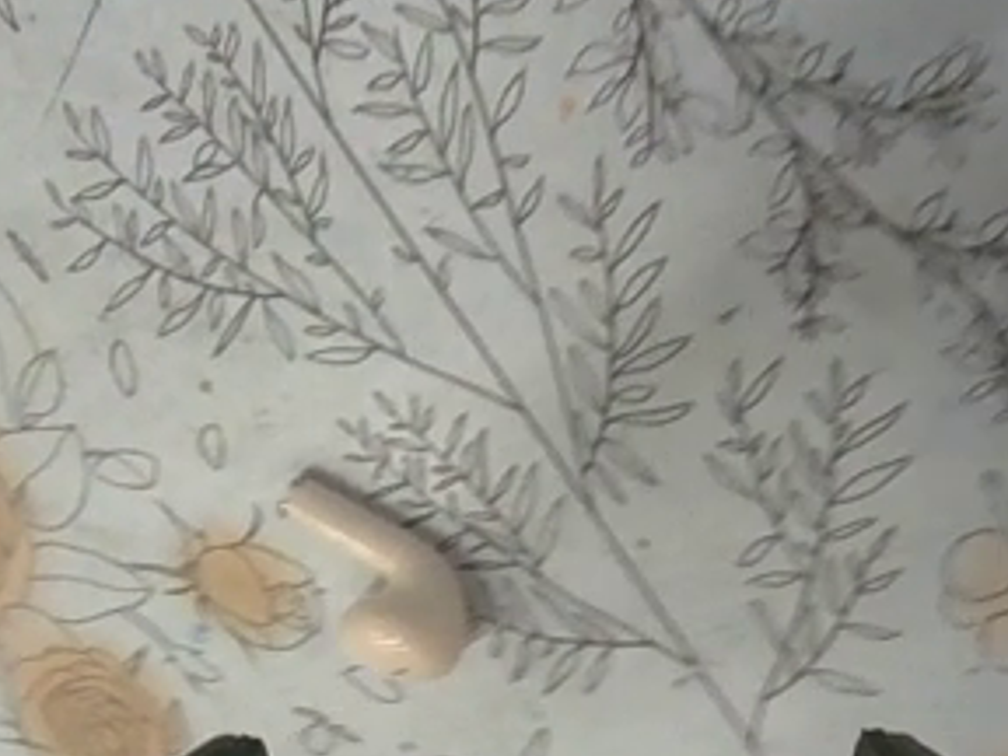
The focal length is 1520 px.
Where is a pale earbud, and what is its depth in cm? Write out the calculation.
Position in the image: (404, 631)
Edges: (349, 494), (432, 676)
Span in the image = sqrt((432 - 349)^2 + (676 - 494)^2) = 200 px
Real span ≈ 2.6 cm
Distance from the camera = focal length * real span / span in the image = 1520 * 2.6 / 200 = 19.8 cm
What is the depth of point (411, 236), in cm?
18.4
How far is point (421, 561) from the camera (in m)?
0.199
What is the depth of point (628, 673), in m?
0.202
